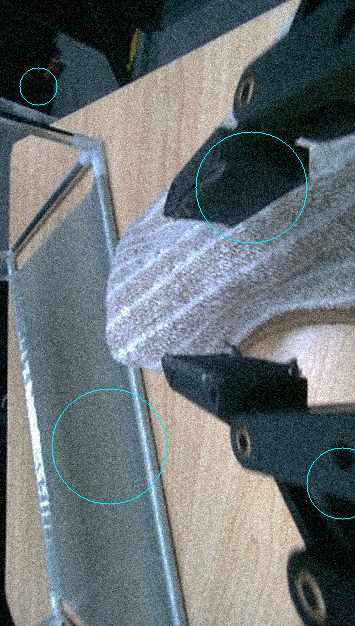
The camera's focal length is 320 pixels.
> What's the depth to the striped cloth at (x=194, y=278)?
10.8cm
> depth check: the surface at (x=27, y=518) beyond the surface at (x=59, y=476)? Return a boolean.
true
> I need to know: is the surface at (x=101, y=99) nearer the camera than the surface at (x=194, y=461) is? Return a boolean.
false
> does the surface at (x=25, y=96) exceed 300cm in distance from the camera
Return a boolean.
false
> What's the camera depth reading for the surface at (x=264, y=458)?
6.0cm
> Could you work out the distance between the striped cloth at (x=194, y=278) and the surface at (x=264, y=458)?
6.3cm
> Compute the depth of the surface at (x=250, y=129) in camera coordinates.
6.9cm
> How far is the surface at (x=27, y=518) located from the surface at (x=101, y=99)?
56.4cm
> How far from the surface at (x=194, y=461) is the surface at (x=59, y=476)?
24.9cm
